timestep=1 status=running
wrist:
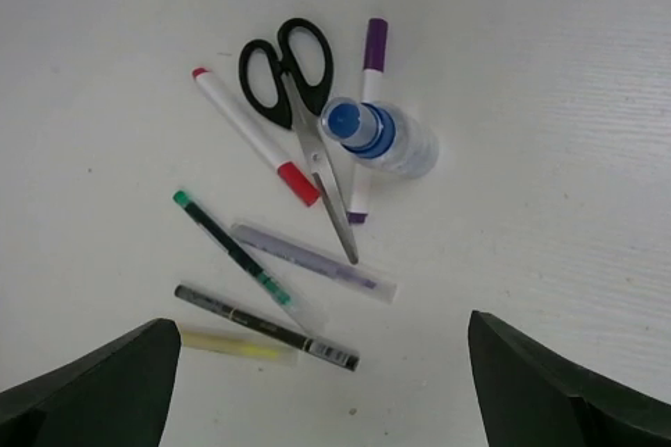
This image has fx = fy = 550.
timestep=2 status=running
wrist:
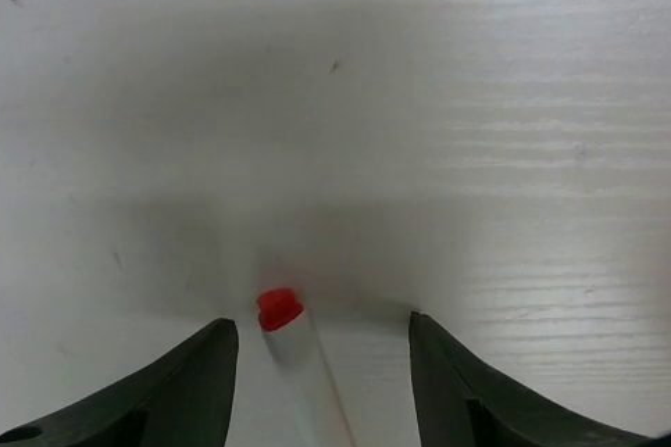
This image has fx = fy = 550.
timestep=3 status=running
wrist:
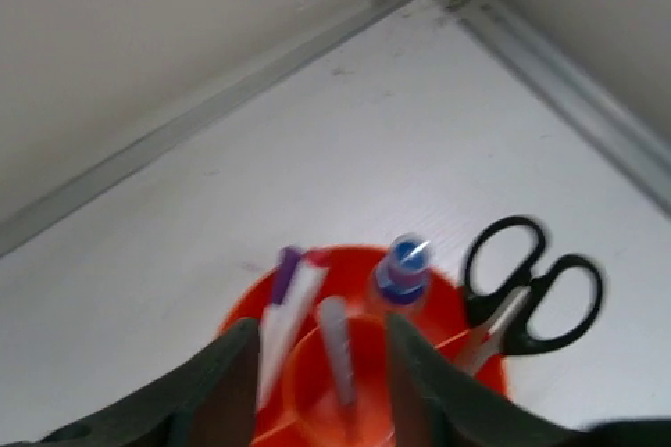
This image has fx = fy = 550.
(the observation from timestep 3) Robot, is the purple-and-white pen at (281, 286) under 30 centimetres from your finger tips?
Yes
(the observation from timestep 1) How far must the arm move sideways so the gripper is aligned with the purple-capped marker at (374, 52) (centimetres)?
2.6 centimetres to the right
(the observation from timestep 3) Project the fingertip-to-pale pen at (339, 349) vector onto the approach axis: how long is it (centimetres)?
~4.4 centimetres
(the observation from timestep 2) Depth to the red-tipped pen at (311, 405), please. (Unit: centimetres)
~16.3 centimetres
